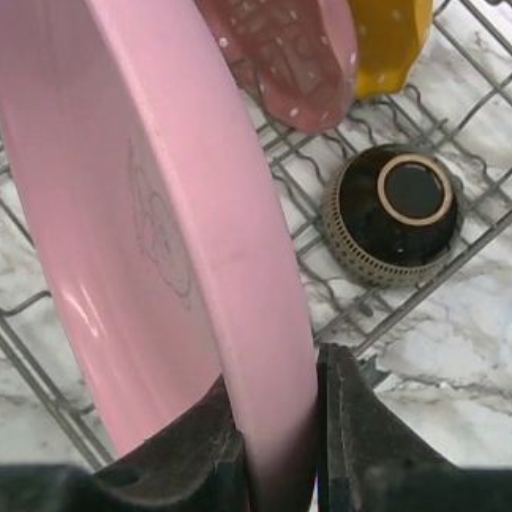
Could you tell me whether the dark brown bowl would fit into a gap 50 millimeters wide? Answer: no
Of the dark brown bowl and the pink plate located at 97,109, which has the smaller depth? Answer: the pink plate
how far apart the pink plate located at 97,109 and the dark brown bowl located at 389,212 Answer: 260 millimeters
